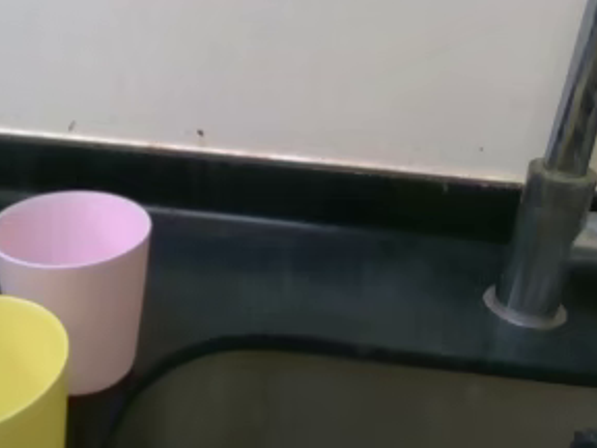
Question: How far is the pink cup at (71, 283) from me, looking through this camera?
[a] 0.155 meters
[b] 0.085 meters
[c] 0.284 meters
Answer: [c] 0.284 meters

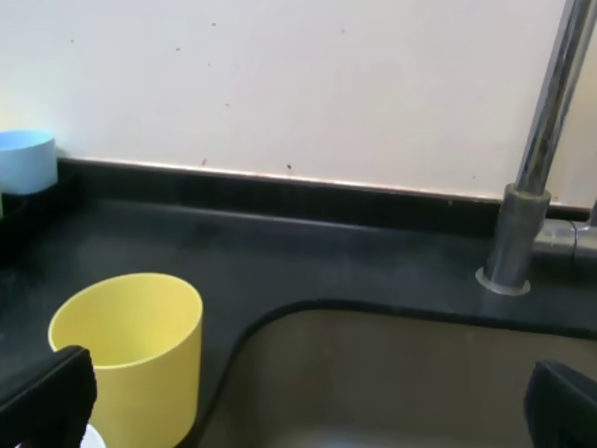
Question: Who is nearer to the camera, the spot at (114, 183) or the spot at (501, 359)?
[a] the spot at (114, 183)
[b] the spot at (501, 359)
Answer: [b] the spot at (501, 359)

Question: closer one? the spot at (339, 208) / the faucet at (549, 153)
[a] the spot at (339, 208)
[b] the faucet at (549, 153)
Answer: [b] the faucet at (549, 153)

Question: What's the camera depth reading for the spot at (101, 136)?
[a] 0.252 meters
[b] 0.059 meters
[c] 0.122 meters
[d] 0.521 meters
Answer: [d] 0.521 meters

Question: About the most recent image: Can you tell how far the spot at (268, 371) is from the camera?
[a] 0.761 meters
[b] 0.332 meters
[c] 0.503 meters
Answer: [b] 0.332 meters

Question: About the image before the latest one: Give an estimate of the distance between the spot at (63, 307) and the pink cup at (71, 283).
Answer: 0.014 meters

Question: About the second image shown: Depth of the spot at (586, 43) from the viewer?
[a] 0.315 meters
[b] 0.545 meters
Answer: [a] 0.315 meters

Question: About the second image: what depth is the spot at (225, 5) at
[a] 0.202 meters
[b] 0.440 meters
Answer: [b] 0.440 meters

